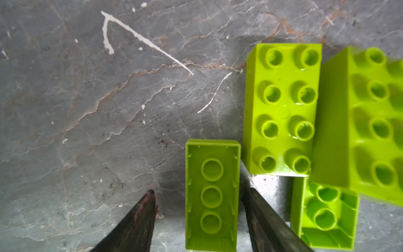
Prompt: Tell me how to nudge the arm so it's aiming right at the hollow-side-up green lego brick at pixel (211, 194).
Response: 0.7 centimetres right, 1.1 centimetres up

